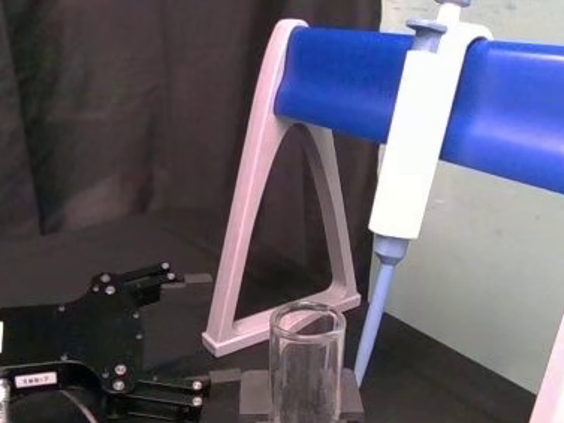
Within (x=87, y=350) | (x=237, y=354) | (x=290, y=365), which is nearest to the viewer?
(x=290, y=365)

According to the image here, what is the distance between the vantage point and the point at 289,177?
921 mm

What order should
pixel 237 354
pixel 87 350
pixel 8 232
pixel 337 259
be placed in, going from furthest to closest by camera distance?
pixel 8 232, pixel 337 259, pixel 237 354, pixel 87 350

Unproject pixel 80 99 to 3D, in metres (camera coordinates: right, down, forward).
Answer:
(-0.251, -0.139, 0.717)

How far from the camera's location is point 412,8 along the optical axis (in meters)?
0.832

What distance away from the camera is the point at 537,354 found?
83.3cm

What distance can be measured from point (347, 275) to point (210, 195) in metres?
0.326

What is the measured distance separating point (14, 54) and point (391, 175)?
1.673ft

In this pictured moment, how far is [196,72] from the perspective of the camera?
77.9 centimetres

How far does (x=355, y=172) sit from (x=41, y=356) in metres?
0.671

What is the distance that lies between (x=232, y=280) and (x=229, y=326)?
0.044 meters

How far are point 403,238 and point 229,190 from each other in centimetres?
54.3

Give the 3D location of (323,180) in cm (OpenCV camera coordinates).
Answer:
(3.7, -2.8, 53.4)

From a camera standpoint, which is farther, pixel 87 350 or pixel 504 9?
pixel 504 9

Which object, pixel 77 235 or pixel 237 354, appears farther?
pixel 77 235

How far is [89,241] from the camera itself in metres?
0.736

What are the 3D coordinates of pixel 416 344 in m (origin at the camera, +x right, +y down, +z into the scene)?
(0.122, 0.121, 0.545)

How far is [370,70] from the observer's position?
1.278ft

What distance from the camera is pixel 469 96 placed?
12.91 inches

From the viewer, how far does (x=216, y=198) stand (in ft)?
2.819

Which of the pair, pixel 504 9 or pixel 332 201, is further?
pixel 504 9

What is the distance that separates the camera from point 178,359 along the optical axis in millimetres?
512

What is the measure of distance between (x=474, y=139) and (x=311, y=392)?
0.741ft
